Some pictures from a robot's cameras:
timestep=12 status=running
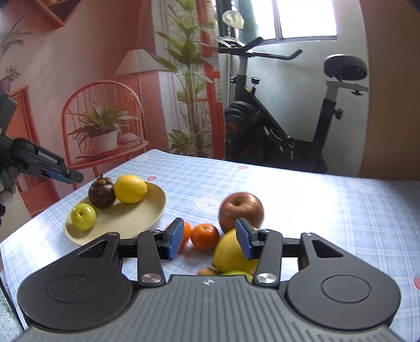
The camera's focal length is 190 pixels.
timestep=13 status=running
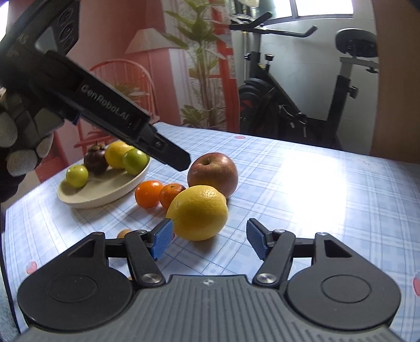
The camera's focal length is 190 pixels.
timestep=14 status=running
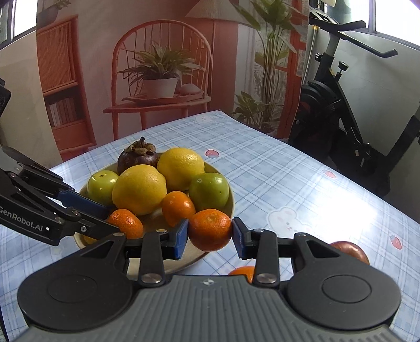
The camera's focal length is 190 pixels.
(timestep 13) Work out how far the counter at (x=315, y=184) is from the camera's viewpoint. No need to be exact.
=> roughly 26 cm
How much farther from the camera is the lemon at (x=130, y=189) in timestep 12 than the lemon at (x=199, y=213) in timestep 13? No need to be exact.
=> 16 cm
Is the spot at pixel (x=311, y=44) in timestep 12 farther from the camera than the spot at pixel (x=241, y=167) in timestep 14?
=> yes
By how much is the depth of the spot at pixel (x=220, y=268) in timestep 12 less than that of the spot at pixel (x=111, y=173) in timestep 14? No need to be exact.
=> 3 cm
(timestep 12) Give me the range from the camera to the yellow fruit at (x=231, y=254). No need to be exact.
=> roughly 19 cm
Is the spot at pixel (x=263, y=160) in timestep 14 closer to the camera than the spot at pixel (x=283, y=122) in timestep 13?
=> yes
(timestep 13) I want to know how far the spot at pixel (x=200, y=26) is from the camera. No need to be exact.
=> roughly 86 cm
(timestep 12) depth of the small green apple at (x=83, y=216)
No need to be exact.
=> roughly 29 cm
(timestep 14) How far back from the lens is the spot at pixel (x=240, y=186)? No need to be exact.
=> roughly 28 cm
